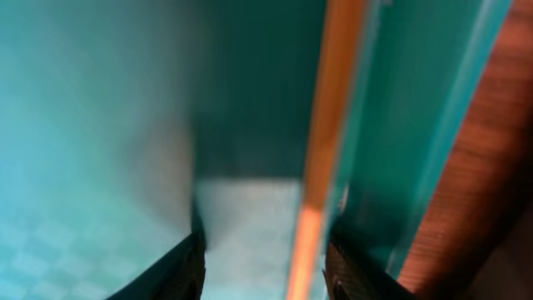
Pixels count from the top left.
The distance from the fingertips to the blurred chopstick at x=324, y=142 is 44 mm.
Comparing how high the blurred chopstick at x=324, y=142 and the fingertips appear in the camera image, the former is higher.
